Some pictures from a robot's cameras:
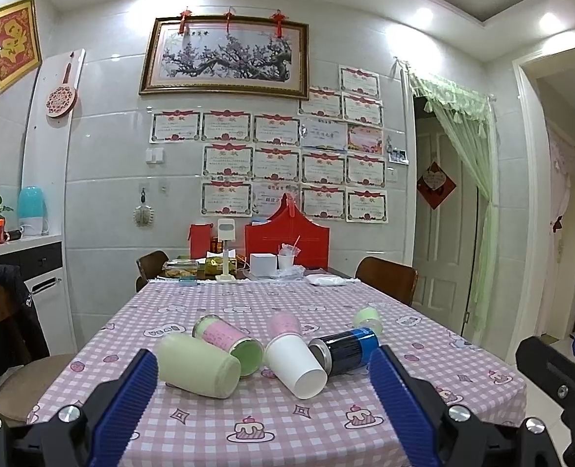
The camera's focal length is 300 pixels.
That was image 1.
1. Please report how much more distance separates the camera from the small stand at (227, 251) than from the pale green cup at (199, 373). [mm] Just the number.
765
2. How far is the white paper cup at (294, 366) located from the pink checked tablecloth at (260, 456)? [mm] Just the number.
143
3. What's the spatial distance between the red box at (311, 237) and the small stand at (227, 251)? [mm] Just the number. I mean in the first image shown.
510
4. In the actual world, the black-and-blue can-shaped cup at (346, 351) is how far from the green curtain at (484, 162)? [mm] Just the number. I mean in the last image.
2272
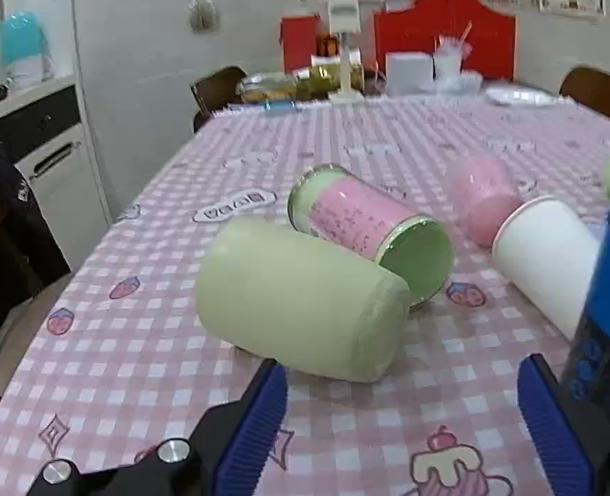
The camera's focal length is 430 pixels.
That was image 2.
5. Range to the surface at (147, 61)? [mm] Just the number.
1341
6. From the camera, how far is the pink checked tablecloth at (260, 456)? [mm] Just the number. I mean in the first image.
251
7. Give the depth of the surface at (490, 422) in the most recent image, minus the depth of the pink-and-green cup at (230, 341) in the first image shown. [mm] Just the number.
-226
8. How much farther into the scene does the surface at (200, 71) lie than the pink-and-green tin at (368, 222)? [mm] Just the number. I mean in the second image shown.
1083
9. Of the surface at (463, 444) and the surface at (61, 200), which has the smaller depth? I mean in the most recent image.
surface at (463, 444)
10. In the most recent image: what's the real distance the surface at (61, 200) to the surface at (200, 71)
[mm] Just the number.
638
